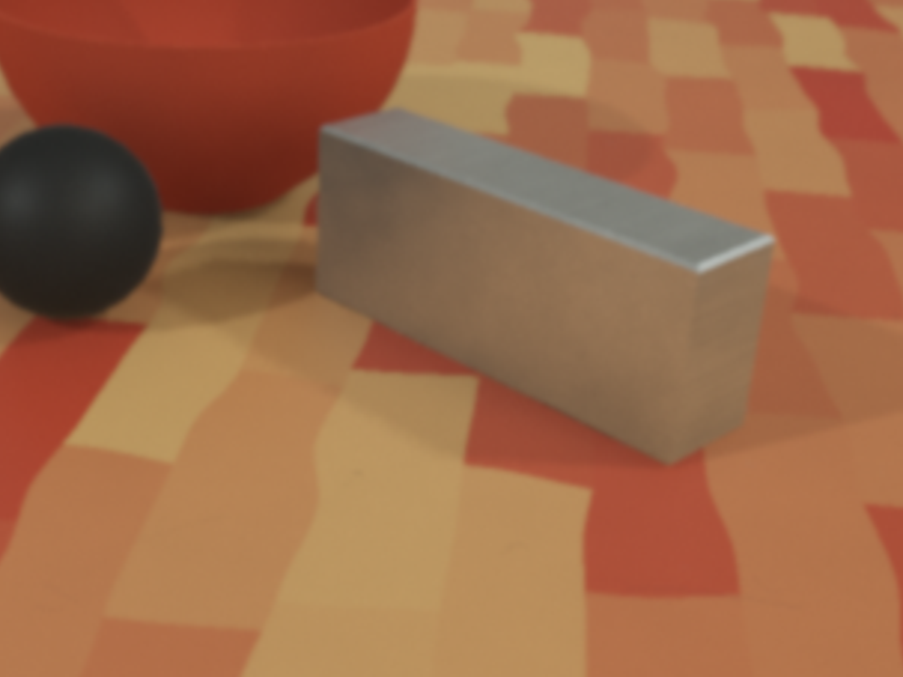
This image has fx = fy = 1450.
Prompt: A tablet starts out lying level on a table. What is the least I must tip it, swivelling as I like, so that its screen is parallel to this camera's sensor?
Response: about 64 degrees

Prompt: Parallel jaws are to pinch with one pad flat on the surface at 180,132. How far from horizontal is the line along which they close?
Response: about 25 degrees

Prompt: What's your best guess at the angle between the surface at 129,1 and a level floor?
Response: about 75 degrees

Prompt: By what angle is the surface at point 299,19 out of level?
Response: about 70 degrees

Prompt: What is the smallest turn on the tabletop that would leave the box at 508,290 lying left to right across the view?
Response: about 44 degrees

